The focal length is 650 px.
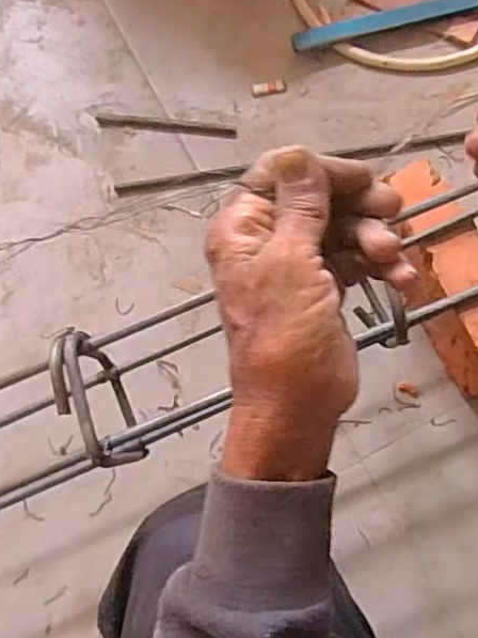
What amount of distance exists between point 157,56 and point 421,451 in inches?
18.66

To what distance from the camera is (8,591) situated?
1.881 ft

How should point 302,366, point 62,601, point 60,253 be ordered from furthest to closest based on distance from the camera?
point 60,253, point 62,601, point 302,366

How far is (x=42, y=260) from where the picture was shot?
2.095 ft

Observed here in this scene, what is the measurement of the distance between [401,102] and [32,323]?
1.381 ft

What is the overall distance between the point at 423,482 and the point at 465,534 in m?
0.056

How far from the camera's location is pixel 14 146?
667mm

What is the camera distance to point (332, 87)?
654 mm

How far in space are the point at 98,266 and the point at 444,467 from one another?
0.368 metres

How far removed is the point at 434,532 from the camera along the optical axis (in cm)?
55.8

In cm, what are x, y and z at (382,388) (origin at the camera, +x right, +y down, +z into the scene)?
(13.2, 6.3, 58.7)

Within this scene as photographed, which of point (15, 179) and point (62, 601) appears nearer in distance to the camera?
point (62, 601)

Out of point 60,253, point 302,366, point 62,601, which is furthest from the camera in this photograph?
point 60,253

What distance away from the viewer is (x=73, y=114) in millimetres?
671

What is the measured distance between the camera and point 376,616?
54.7 centimetres

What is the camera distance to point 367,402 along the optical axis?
1.925ft

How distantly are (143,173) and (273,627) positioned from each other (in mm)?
484

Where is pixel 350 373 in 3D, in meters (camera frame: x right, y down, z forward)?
(0.051, 0.024, 0.293)

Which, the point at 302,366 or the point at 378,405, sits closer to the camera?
the point at 302,366

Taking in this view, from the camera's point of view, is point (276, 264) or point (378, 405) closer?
point (276, 264)

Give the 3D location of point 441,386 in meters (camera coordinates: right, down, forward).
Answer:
(0.184, 0.061, 0.580)

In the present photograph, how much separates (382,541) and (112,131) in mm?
468

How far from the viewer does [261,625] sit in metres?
0.258
